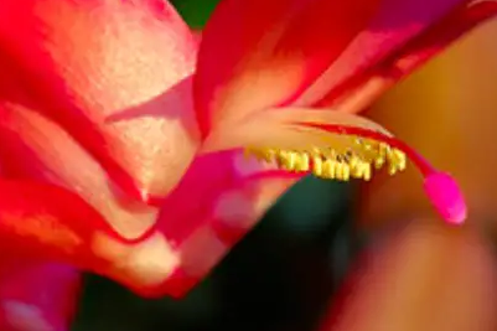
camera depth of the red flower @ (144, 83) (cm) = 16.5
measured distance the curved petal @ (73, 46) to the flower center @ (336, 160) (cm) = 2.6
